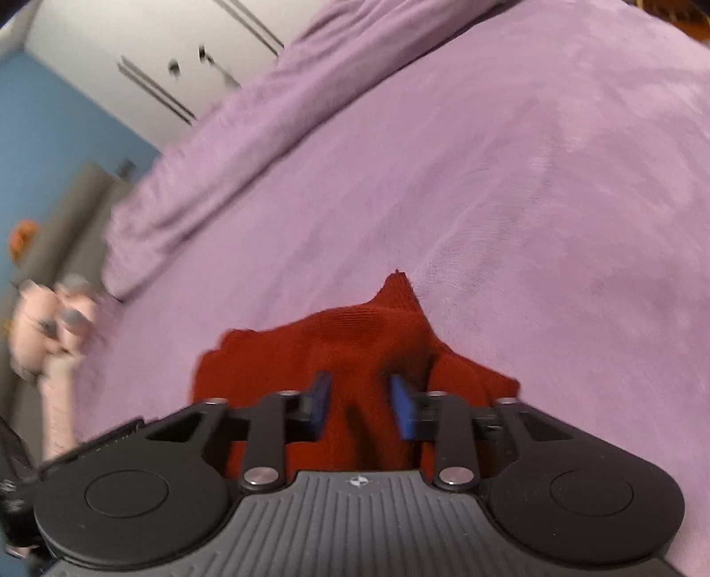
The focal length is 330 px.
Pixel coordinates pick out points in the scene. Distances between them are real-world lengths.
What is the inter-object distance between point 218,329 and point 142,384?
289mm

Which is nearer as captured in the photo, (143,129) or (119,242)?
(119,242)

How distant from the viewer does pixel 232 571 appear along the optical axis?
0.032m

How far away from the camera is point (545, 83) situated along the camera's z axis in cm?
24.4

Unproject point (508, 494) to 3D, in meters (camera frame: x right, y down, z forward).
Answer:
(0.027, 0.035, 0.048)

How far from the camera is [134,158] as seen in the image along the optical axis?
180.1cm

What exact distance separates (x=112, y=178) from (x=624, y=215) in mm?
2166

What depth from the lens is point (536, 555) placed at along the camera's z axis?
1.33 inches

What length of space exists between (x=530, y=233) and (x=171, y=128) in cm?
250.4

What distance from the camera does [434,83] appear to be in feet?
1.219

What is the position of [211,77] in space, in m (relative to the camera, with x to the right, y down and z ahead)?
(-0.929, -1.409, 1.577)

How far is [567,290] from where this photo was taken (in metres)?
0.171

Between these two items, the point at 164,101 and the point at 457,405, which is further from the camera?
the point at 164,101

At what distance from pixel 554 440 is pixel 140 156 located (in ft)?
8.695

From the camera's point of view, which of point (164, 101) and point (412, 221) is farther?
point (164, 101)

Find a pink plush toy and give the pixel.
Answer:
(49, 320)

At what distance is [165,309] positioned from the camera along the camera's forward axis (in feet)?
2.022

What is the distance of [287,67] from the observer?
0.606 m
